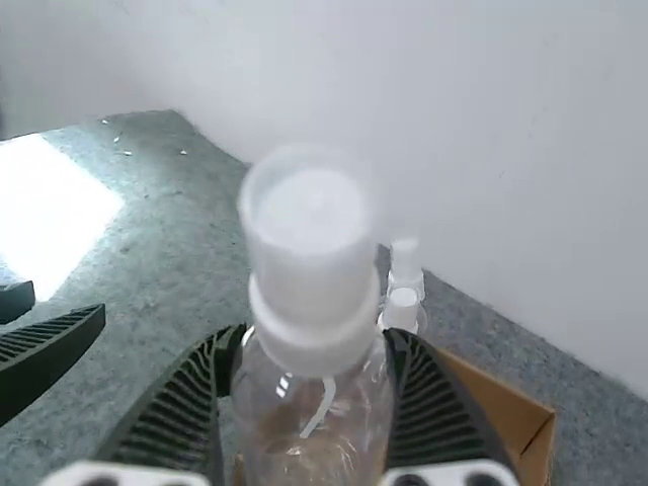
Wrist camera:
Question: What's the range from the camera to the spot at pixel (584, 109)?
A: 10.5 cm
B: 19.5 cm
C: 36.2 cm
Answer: C: 36.2 cm

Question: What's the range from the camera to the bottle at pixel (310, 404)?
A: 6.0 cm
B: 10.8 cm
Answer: B: 10.8 cm

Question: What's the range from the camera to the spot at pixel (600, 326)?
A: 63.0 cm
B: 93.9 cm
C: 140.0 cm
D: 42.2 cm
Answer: D: 42.2 cm

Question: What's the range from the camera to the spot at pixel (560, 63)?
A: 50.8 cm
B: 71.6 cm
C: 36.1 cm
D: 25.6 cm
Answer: C: 36.1 cm

